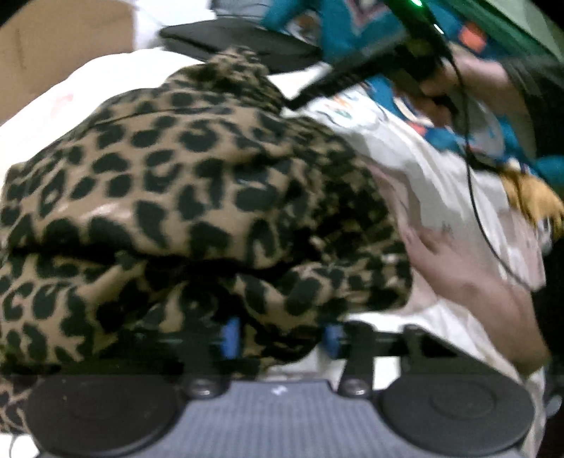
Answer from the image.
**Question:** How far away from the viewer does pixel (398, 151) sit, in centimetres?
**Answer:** 32 centimetres

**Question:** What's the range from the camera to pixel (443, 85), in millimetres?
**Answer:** 163 millimetres

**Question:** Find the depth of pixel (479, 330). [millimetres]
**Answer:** 192 millimetres

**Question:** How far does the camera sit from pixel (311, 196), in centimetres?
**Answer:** 14 centimetres

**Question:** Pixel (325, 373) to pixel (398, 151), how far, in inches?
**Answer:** 12 inches

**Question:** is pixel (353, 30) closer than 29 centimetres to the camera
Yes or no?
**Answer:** No

